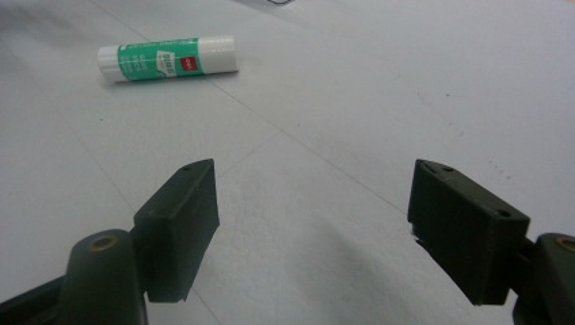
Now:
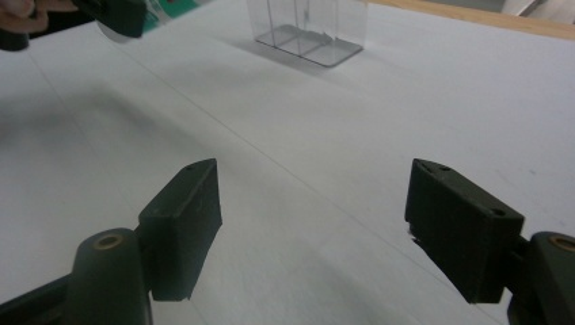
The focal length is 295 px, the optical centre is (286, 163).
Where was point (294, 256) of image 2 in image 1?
[226, 163]
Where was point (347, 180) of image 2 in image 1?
[283, 101]
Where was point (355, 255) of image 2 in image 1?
[281, 160]
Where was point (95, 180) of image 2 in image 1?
[33, 103]
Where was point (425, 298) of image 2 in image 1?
[337, 192]
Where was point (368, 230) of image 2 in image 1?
[295, 141]
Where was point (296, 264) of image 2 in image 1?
[226, 169]
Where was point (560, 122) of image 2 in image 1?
[480, 56]
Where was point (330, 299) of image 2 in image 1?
[254, 195]
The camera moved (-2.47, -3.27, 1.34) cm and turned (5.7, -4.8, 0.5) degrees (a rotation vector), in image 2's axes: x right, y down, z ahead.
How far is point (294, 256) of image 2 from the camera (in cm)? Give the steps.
Same point in image 1: (226, 163)
Lens distortion: small
Without the rotation = (226, 163) rotated by (-5.7, 4.8, -0.5) degrees = (251, 193)
Parallax in y = 193 − 256 = -63 px
Pixels from centre = 193 − 163 = 30 px
Depth = (focal length × move down − pixels from centre × move ahead) ÷ parallax = (295 × (-3.27) − 30 × 1.34) ÷ (-63) = (-964.65 − 40.2) ÷ (-63) = -1004.85 ÷ (-63) = 16.0 cm
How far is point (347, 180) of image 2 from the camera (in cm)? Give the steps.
Same point in image 1: (283, 101)
Lens distortion: small
Without the rotation = (283, 101) rotated by (-5.7, 4.8, -0.5) degrees = (307, 131)
Parallax in y = 131 − 180 = -49 px
Pixels from centre = 131 − 163 = -32 px
Depth = (focal length × move down − pixels from centre × move ahead) ÷ parallax = (295 × (-3.27) − (-32) × 1.34) ÷ (-49) = (-964.65 − (-42.88)) ÷ (-49) = -921.77 ÷ (-49) = 18.8 cm
